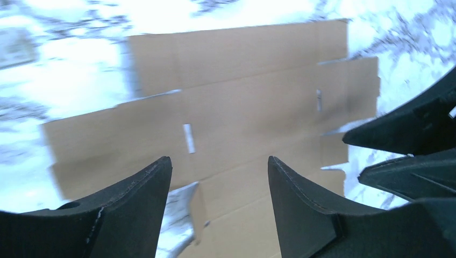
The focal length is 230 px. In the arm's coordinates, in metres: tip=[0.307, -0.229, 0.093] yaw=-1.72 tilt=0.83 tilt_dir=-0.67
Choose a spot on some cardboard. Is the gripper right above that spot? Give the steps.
Cardboard: at (262, 99)
Spot straight below the gripper: (180, 138)
Offset right in the image ~ 0.092 m
Offset up in the image ~ 0.036 m
Image right, in the arm's axes = (cos(yaw), sin(yaw)) = (cos(-1.72), sin(-1.72)) = (-0.149, -0.989)
Image up, in the arm's axes = (-sin(yaw), cos(yaw)) = (0.989, -0.149)
Move = offset right * image right + offset up * image up = 0.092 * (-0.149, -0.989) + 0.036 * (0.989, -0.149) = (0.022, -0.096) m
Goal = tip + move = (0.307, -0.229) + (0.022, -0.096) = (0.329, -0.325) m
Distance to move = sqrt(0.022**2 + (-0.096)**2) = 0.098 m
Lined up (within 0.02 m)? 0.098 >= 0.02, so no
